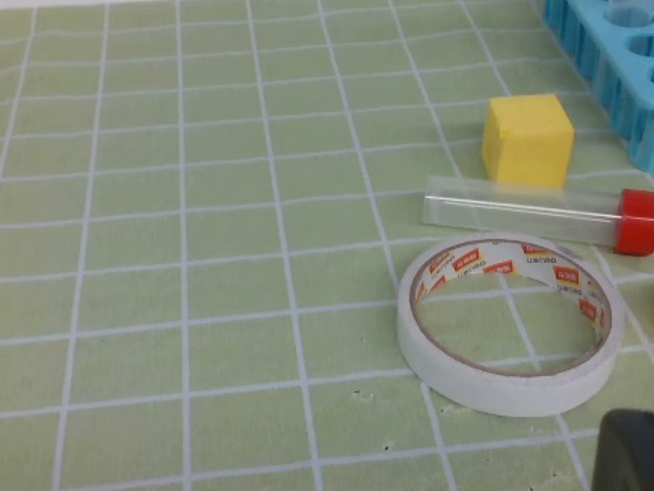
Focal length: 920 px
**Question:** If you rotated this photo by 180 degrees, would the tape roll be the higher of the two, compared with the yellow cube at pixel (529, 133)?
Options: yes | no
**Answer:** yes

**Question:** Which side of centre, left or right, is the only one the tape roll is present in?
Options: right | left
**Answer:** right

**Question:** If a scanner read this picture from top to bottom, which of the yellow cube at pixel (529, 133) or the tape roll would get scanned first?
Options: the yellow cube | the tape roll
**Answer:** the yellow cube

